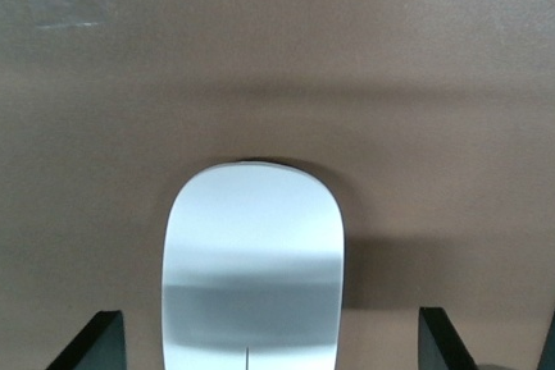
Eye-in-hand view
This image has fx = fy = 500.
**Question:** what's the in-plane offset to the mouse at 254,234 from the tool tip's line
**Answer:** 0.6 centimetres to the left, 2.9 centimetres up

